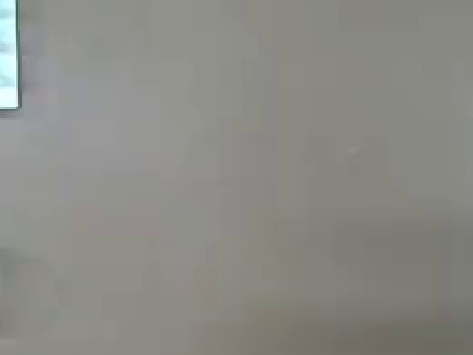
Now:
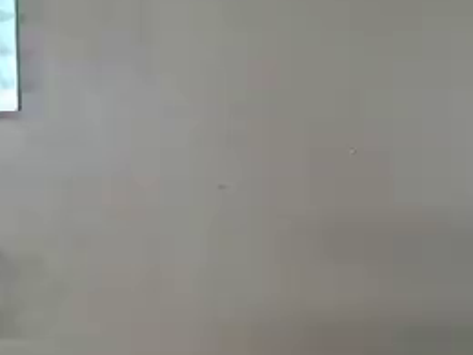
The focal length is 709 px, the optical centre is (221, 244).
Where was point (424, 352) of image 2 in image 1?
[425, 350]
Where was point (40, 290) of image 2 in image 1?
[41, 288]
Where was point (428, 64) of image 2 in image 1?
[430, 62]
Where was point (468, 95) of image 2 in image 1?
[470, 93]
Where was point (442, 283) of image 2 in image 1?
[444, 281]
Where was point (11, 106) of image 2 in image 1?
[12, 104]
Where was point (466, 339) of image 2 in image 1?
[467, 338]
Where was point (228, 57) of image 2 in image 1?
[229, 54]
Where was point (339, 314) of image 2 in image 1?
[340, 312]
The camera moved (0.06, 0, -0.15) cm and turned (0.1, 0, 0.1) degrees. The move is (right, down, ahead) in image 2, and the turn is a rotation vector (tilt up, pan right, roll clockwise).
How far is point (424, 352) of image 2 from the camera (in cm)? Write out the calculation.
Match in image 1: (425, 350)
Lens distortion: small
Without the rotation = (425, 350) rotated by (-0.1, 0, -0.1) degrees = (425, 351)
Disparity in x = 425 − 424 = 1 px, too small to triangulate
Estimated depth ≈ 61.9 cm
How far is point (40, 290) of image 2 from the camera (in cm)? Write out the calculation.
Match in image 1: (41, 288)
Lens distortion: small
Without the rotation = (41, 288) rotated by (-0.1, 0, -0.1) degrees = (41, 290)
Disparity in x = 41 − 40 = 1 px, too small to triangulate
Estimated depth ≈ 61.5 cm
